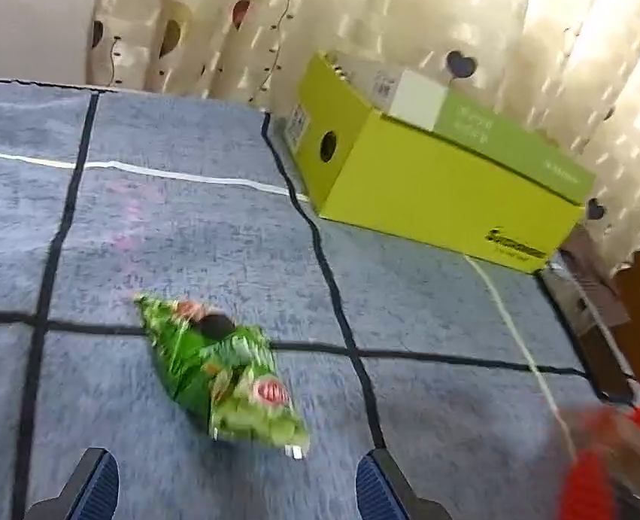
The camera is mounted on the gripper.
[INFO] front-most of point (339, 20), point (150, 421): Point (150, 421)
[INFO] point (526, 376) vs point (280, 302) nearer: Point (280, 302)
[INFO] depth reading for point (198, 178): 32.6 cm
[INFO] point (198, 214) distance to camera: 29.0 cm
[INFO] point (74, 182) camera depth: 26.8 cm
